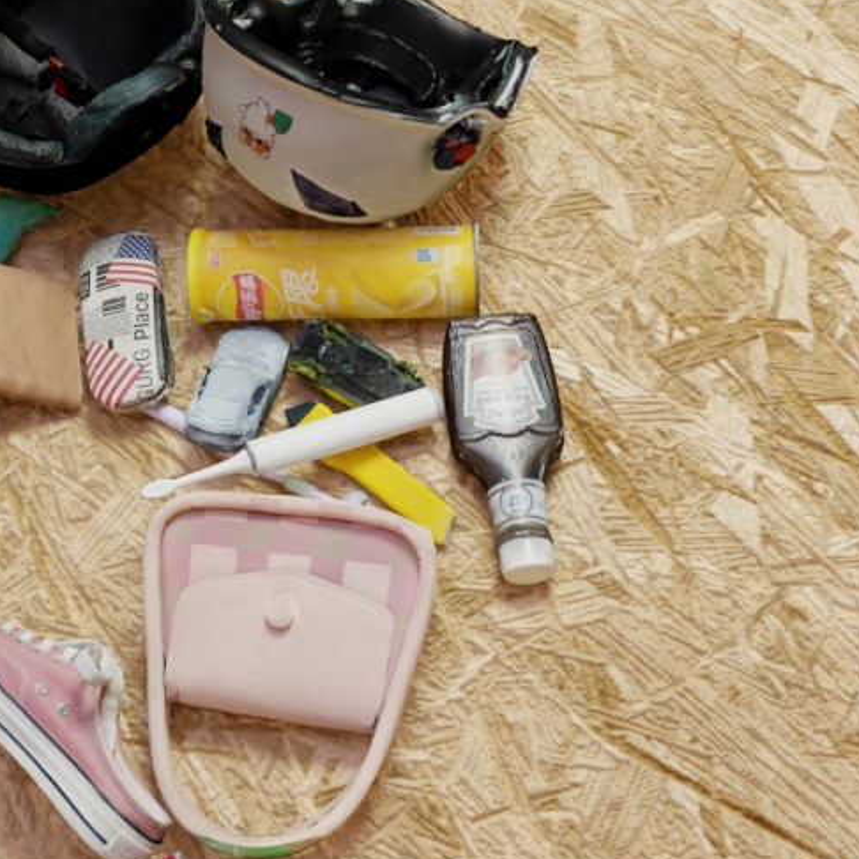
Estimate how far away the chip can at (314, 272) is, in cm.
119.6
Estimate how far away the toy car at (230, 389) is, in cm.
116.9
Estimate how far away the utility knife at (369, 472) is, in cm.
114.2
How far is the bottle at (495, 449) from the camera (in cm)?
112.3
